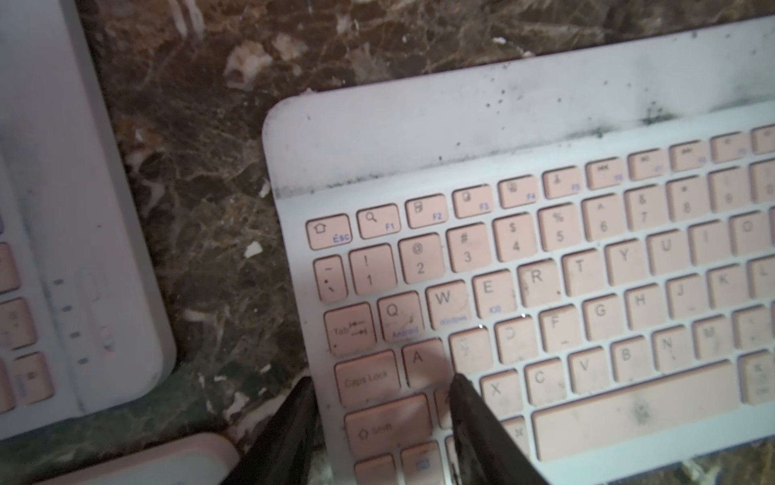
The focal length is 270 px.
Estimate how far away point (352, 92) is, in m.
0.088
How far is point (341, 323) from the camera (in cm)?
8.8
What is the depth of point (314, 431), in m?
0.092
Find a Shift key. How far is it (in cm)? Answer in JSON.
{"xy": [394, 425], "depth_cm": 9.0}
